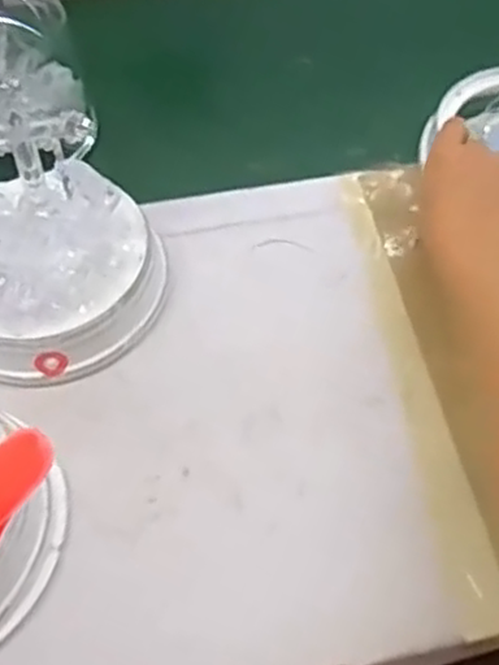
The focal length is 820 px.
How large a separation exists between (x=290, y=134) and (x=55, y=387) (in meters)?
0.40

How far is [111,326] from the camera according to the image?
52.8 cm

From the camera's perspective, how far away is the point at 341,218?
0.61m

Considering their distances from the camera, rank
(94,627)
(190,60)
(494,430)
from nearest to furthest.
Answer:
1. (494,430)
2. (94,627)
3. (190,60)

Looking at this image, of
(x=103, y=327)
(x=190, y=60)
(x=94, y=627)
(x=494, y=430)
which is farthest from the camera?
(x=190, y=60)

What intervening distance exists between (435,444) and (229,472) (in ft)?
0.41

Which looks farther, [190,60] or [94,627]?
[190,60]

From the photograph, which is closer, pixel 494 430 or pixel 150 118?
pixel 494 430

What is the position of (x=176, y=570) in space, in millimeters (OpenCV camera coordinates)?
(-41, 131, 491)

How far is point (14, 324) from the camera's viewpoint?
51.3 centimetres

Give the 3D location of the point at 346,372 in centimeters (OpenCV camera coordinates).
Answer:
(6.3, 2.4, 53.9)

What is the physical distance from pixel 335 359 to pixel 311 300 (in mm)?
50

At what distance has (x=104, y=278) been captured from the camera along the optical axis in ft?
1.74

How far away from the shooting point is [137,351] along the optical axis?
55.6 cm

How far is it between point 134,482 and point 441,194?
0.857 feet

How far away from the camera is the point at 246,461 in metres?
0.51

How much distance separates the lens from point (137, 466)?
0.51m

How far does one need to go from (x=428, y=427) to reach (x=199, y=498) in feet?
0.47

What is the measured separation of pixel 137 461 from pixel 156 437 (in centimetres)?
1.9

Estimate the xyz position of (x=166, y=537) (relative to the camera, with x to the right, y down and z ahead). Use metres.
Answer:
(-0.046, 0.114, 0.495)

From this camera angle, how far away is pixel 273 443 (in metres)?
0.52

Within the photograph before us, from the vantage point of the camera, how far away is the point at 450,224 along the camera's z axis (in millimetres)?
502
